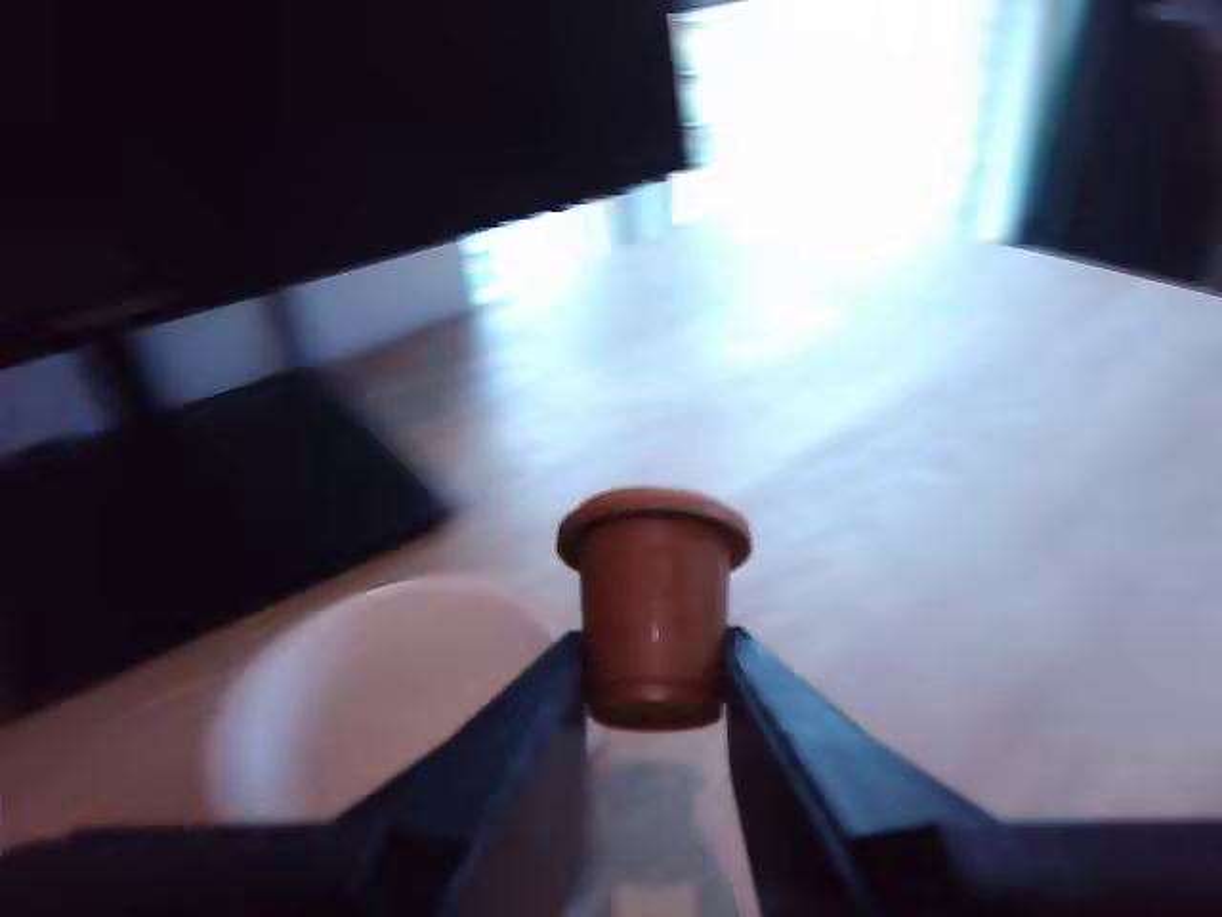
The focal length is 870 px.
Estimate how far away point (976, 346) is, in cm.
49.4
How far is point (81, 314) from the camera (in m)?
0.345
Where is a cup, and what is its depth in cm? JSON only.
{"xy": [655, 553], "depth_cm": 12.0}
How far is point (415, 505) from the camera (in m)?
0.389
